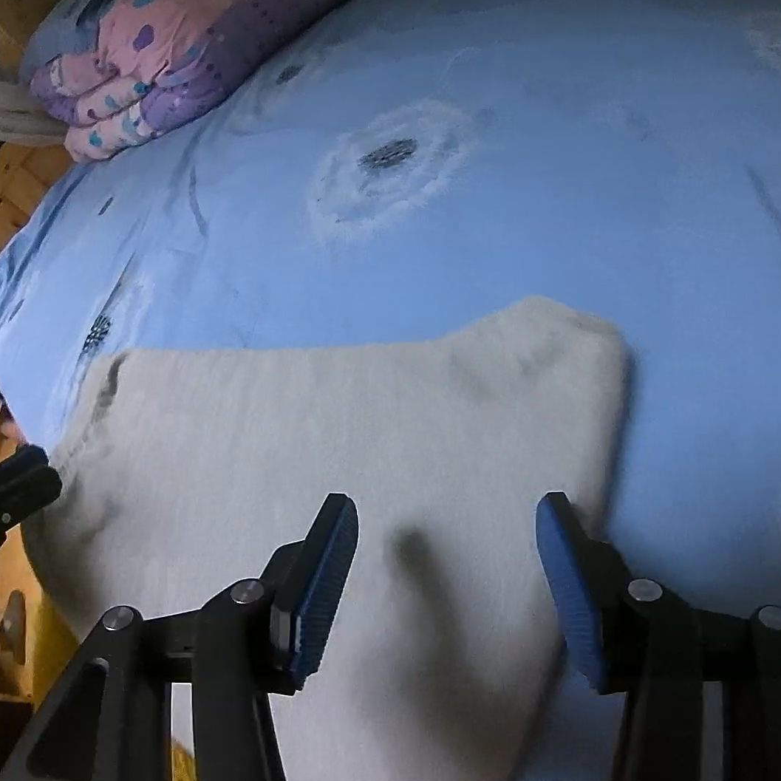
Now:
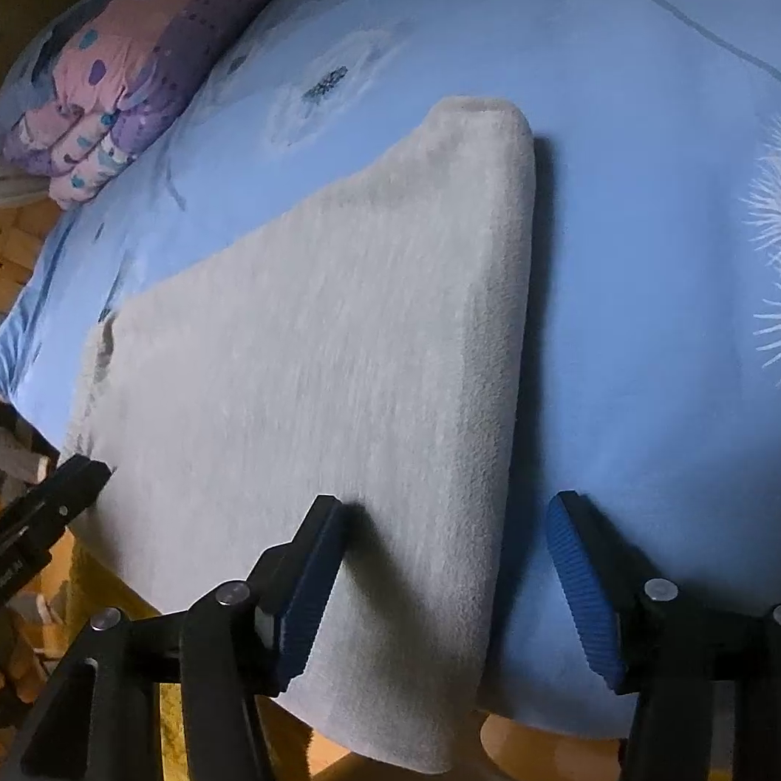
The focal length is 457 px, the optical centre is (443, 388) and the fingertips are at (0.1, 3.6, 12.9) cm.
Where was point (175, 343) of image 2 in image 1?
[192, 437]
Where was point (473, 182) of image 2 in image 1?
[564, 415]
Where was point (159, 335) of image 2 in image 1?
[172, 412]
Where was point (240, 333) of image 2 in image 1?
[278, 483]
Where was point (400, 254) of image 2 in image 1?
[474, 465]
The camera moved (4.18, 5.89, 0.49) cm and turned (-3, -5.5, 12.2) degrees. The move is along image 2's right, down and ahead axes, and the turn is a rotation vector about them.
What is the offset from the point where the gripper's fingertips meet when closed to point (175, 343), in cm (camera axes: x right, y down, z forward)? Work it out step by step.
Same point in image 1: (192, 437)
Lens distortion: too large to triangulate
Estimated depth ≈ 20.0 cm
Right of the camera ≈ -13.4 cm
Down from the camera ≈ -2.3 cm
Offset = (right, down, depth) - fingertips = (-13.4, -2.3, 20.0) - (0.1, 3.6, 12.9) = (-13.5, -5.9, 7.1) cm
Would the fingertips close on that exact spot? no
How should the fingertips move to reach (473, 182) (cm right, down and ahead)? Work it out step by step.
Same point in image 1: (564, 415)
Lens distortion: too large to triangulate
Estimated depth ≈ 13.6 cm
Right of the camera ≈ 1.0 cm
Down from the camera ≈ -6.6 cm
Offset = (right, down, depth) - fingertips = (1.0, -6.6, 13.6) - (0.1, 3.6, 12.9) = (0.9, -10.2, 0.7) cm
Would the fingertips close on that exact spot? no
